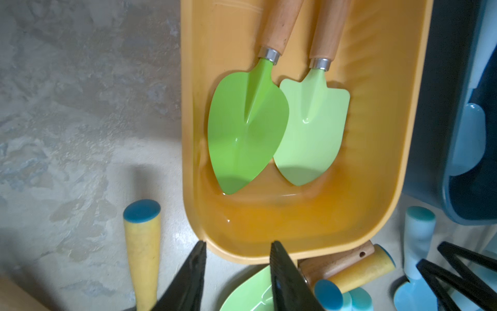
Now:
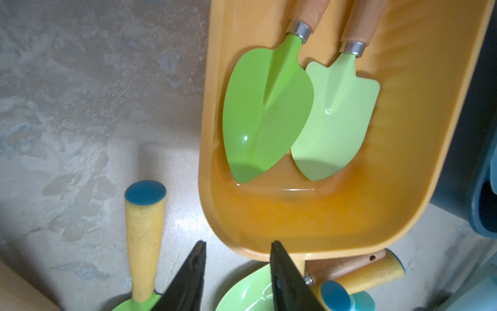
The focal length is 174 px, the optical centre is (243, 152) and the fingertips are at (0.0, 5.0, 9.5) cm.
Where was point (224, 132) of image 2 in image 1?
[210, 150]
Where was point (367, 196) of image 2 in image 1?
[348, 196]
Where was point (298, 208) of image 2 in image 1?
[286, 212]
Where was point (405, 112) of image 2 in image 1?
[372, 117]
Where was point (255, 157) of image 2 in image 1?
[240, 169]
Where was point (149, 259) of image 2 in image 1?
[149, 272]
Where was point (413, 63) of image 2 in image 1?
[377, 72]
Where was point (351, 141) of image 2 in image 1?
[329, 146]
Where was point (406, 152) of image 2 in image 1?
[376, 153]
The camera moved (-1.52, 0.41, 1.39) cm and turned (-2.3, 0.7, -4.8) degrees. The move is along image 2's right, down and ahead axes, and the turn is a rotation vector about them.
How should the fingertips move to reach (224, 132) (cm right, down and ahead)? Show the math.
Match in image 1: (210, 150)
Lens distortion: small
Without the rotation = (210, 150) rotated by (2.3, -0.7, 4.8) degrees = (208, 140)
Disparity in x = 208 - 224 = -16 px
Pixels from centre = 208 - 243 = -35 px
Depth = (focal length · move right - pixels from centre · move ahead) / disparity = (174 · (-1.52) - (-35) · 1.39) / (-16) = (-264.48 - (-48.65)) / (-16) = -215.83 / (-16) = 13.5 cm
Right of the camera = (x - centre x) · depth / focal length = (224 - 243) · 13.5 / 174 = -1.5 cm
Down from the camera = (y - centre y) · depth / focal length = (132 - 152) · 13.5 / 174 = -1.6 cm
Offset = (right, down, depth) - fingertips = (-1.5, -1.6, 13.5) - (0.0, 5.0, 9.5) = (-1.5, -6.6, 4.0) cm
Between the fingers? no
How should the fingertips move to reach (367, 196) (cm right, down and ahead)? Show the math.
Match in image 1: (348, 196)
Lens distortion: small
Without the rotation = (348, 196) rotated by (2.3, -0.7, 4.8) degrees = (340, 197)
Disparity in x = 340 - 367 = -27 px
Pixels from centre = 340 - 243 = 97 px
Depth = (focal length · move right - pixels from centre · move ahead) / disparity = (174 · (-1.52) - 97 · 1.39) / (-27) = (-264.48 - 134.83) / (-27) = -399.31 / (-27) = 14.8 cm
Right of the camera ≈ 10.6 cm
Down from the camera ≈ 3.5 cm
Offset = (right, down, depth) - fingertips = (10.6, 3.5, 14.8) - (0.0, 5.0, 9.5) = (10.6, -1.5, 5.3) cm
Between the fingers? no
